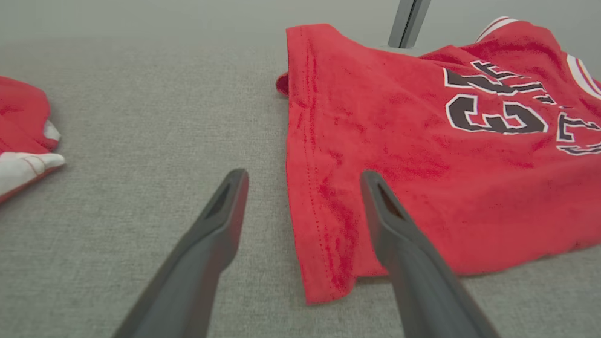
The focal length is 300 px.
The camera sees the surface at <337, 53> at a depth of 222mm.
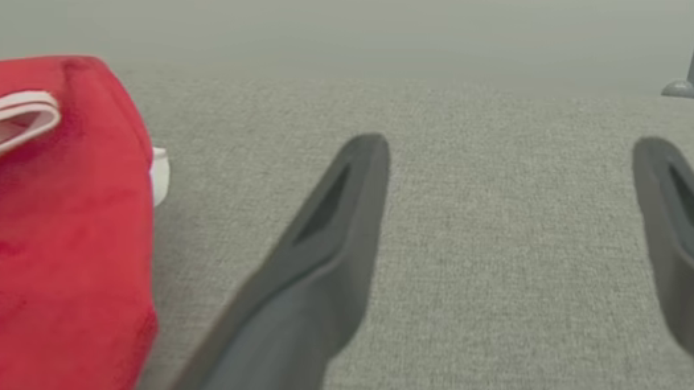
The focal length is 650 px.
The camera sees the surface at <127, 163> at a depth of 267mm.
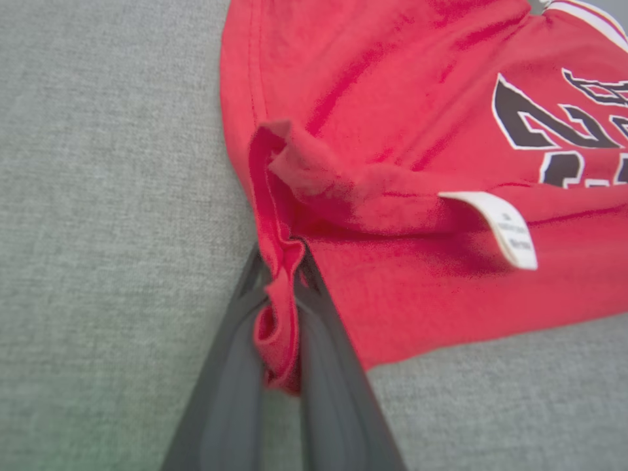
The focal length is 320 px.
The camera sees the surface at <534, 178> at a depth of 143mm.
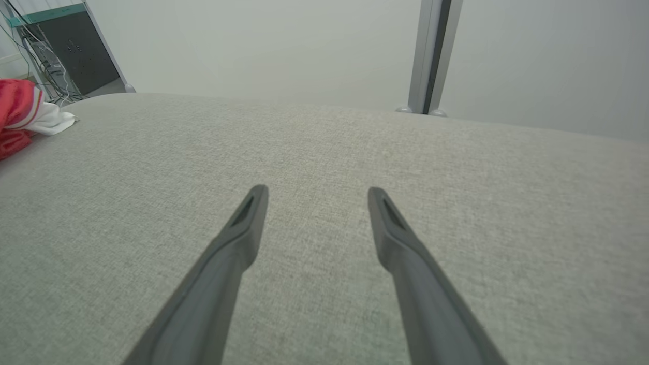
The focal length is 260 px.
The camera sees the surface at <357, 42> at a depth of 516mm.
